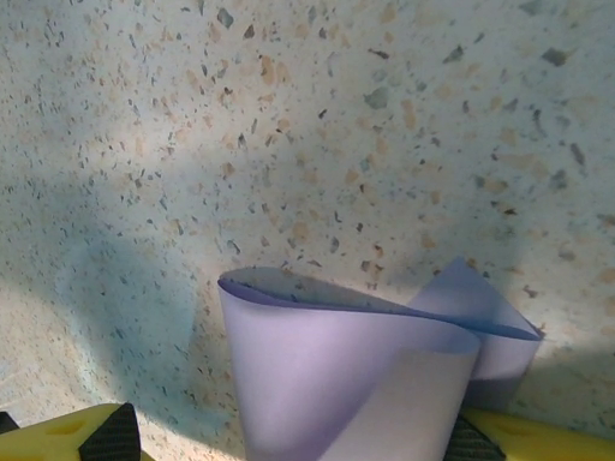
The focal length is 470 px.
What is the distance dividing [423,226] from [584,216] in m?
0.025

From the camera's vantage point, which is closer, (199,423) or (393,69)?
(393,69)

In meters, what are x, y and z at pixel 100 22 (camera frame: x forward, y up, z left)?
(0.128, 0.057, 0.057)

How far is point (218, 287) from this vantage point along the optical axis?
0.124 meters

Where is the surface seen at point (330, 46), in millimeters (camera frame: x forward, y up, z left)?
(86, 33, -4)

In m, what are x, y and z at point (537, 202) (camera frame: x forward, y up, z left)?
(0.072, 0.004, -0.034)

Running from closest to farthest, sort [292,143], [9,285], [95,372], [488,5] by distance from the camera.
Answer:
[488,5], [292,143], [95,372], [9,285]

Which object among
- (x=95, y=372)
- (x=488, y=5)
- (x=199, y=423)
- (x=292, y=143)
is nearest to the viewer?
(x=488, y=5)

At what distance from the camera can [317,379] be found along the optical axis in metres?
0.107

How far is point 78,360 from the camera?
0.688ft

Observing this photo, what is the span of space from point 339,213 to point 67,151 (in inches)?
4.49

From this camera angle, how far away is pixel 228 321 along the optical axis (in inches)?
4.70

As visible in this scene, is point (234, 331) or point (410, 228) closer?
point (410, 228)

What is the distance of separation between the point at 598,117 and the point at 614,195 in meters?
0.011

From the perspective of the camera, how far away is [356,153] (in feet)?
0.292

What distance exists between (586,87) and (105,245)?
14.7 centimetres

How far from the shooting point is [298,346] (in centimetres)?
10.8

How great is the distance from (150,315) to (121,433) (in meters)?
0.075

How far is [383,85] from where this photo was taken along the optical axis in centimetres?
8.2

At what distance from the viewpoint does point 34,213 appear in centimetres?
19.5

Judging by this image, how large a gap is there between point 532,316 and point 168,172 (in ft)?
0.309

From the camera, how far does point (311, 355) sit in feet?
0.350

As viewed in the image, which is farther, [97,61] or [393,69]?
[97,61]
